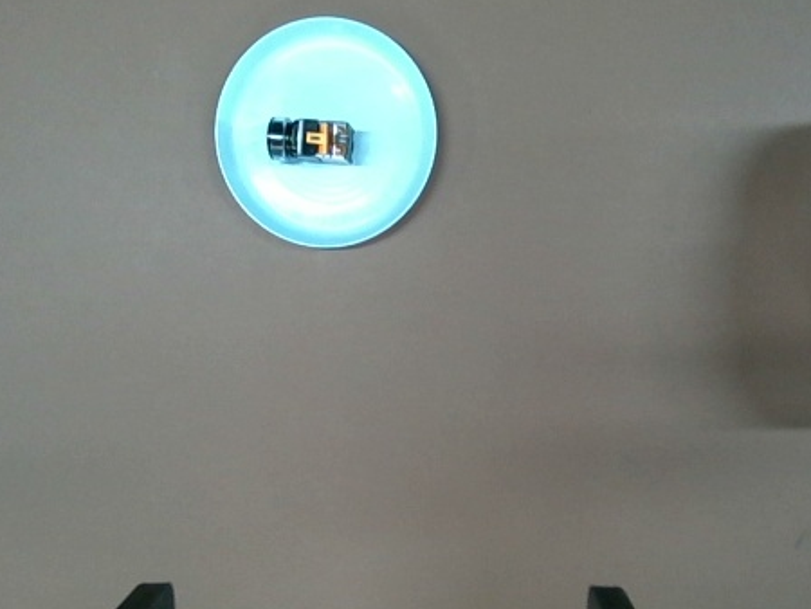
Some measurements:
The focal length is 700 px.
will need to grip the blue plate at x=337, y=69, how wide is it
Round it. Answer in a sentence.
The blue plate at x=337, y=69 measures 18cm across.
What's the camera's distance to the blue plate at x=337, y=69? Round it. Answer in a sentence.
The distance from the camera to the blue plate at x=337, y=69 is 58cm.
